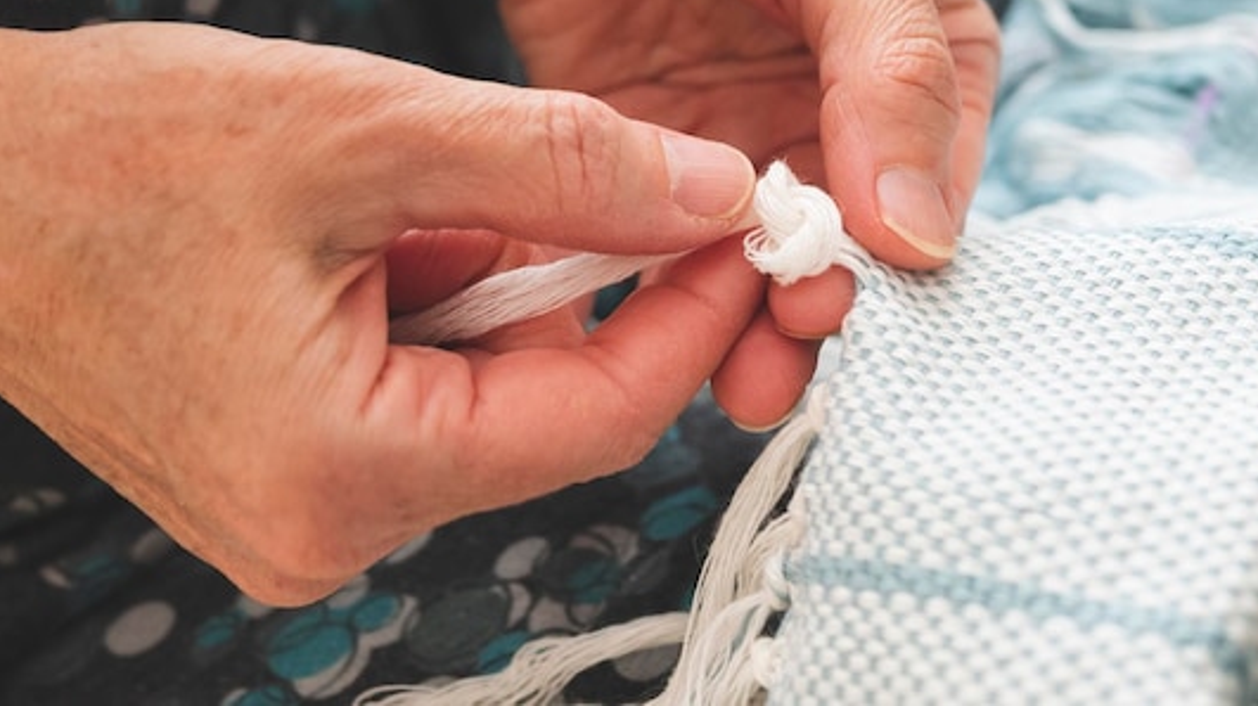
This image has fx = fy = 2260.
[request] The surface at (x=72, y=550) or the surface at (x=458, y=207), farther from camera?
[reply] The surface at (x=72, y=550).
[request] Give me the depth of the white thread @ (x=579, y=276).
[reply] Roughly 40.5 cm.
[request] Check which of the surface at (x=775, y=81) and the knot in thread @ (x=797, y=230) is farther from the camera.
[reply] The surface at (x=775, y=81) is further.
[request] How far away from the viewer does the surface at (x=877, y=60) sit?
[reply] 41.3 cm or so.
[request] What is the distance between the surface at (x=877, y=60) and the knot in thread @ (x=797, y=230), measured point to point?
[reply] About 3.8 cm.
